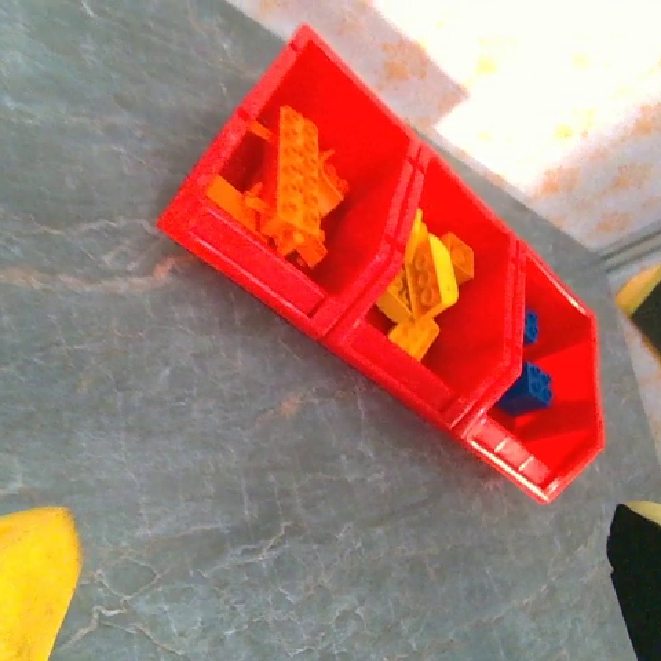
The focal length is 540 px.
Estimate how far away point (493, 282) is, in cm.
43.6
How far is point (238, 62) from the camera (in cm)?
43.8
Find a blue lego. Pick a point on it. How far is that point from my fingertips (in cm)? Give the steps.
Where the fingertips would meet: at (340, 532), depth ~ 9.4 cm
Blue lego: at (530, 395), depth ~ 45.9 cm
Ahead = object depth - fingertip depth = 45.9 - 9.4 = 36.5 cm
Right of the fingertips ~ 16.7 cm
Down from the fingertips ~ 2.0 cm
Distance = sqrt(ahead**2 + right**2 + down**2) = sqrt(36.5**2 + 16.7**2 + 2.0**2) = 40.2 cm
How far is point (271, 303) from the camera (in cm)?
32.9
